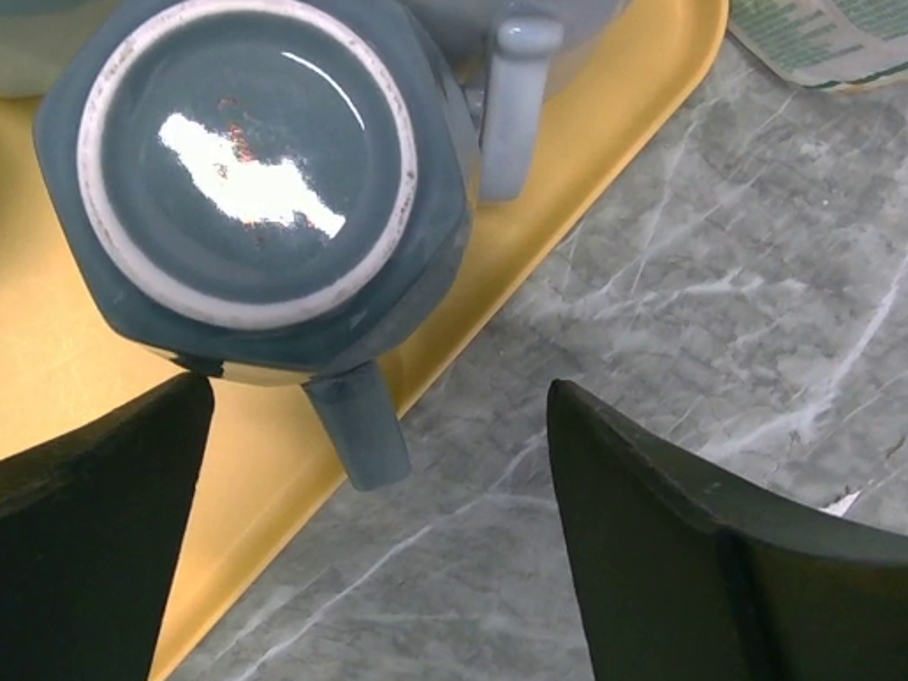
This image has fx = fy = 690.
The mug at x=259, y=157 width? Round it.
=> It measures about 6 cm.
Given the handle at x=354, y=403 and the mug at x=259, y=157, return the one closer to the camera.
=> the mug
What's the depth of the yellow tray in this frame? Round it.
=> 20 cm, roughly.
